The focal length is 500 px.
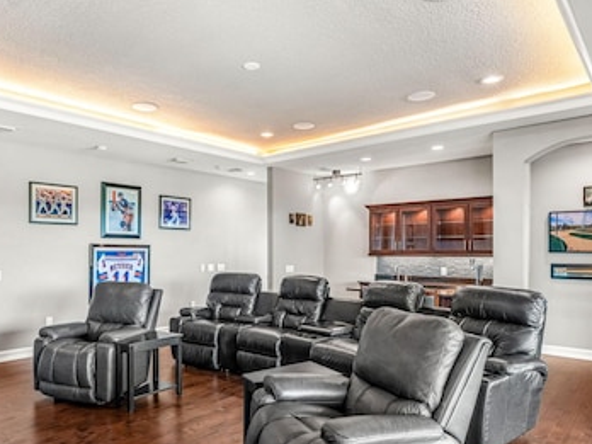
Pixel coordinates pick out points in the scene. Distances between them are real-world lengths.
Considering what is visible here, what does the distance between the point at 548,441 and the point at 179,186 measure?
19.3 feet

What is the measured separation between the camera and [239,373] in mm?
5080

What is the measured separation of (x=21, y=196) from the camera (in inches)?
226

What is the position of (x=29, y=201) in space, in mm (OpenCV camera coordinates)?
(-3260, -247, 5797)

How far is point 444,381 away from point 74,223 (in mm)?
5388

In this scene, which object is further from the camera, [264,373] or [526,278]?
[526,278]

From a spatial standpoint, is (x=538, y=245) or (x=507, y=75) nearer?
(x=507, y=75)

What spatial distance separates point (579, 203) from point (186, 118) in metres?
4.67

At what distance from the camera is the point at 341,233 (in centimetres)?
919

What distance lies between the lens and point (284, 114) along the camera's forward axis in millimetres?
5588

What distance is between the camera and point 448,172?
312 inches

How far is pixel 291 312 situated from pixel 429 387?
329 centimetres

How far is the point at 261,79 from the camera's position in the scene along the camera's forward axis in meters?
4.41

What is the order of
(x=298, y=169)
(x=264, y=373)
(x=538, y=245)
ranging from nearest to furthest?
1. (x=264, y=373)
2. (x=538, y=245)
3. (x=298, y=169)

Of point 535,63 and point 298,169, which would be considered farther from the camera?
point 298,169

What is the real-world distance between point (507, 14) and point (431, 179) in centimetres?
482

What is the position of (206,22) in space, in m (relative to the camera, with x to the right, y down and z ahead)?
(-0.60, -1.29, 3.29)

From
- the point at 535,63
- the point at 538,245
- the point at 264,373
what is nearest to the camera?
the point at 264,373

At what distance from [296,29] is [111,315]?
9.96 ft

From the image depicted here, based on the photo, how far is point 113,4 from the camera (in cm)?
301

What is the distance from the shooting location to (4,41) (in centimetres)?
348

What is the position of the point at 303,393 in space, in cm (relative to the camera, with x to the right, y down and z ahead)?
(3, 92, 262)

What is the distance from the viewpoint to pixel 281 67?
13.6 feet
